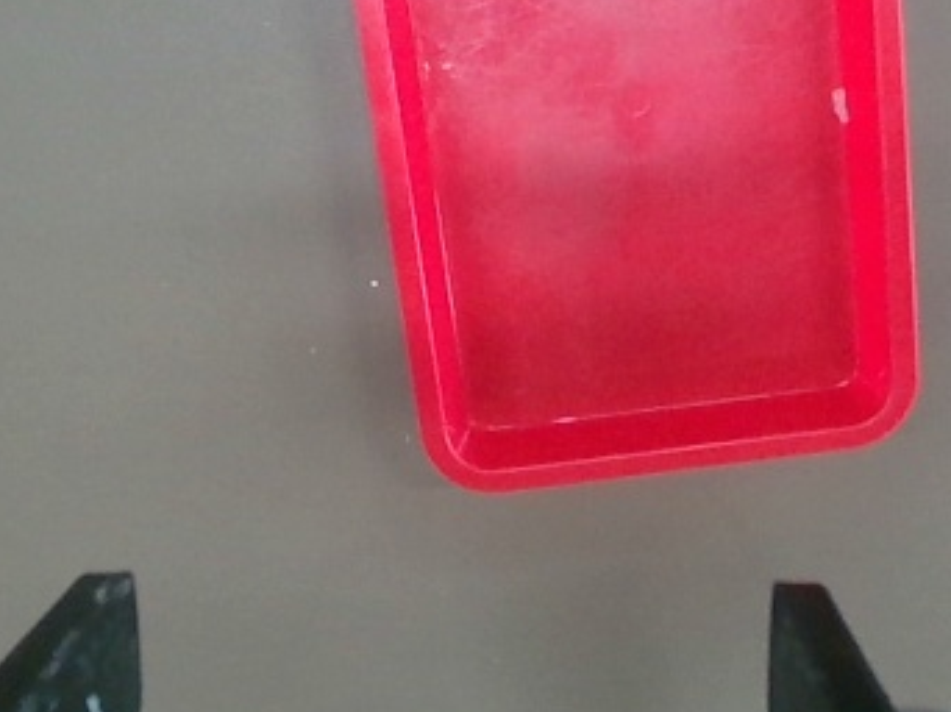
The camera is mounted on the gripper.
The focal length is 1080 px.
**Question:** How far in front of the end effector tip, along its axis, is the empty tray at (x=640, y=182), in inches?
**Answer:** 16.1 inches

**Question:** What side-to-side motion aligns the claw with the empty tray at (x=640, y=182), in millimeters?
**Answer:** right 70 millimeters

